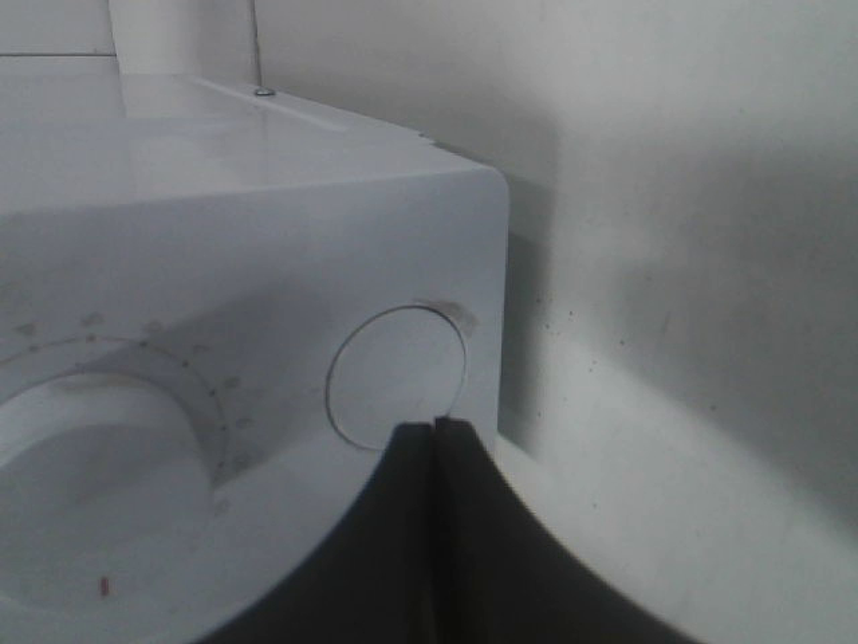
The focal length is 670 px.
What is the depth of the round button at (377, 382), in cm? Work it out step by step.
Physical span ≈ 3.6 cm
Endpoints: (329, 409), (460, 338)
Apparent span = √((460 - 329)² + (409 - 338)²) = 149 px
Distance from the camera = focal length · physical span / apparent span = 670 · 3.6 / 149 = 16.2 cm
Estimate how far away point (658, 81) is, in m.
0.135
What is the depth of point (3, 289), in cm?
11.1
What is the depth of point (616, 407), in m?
0.162
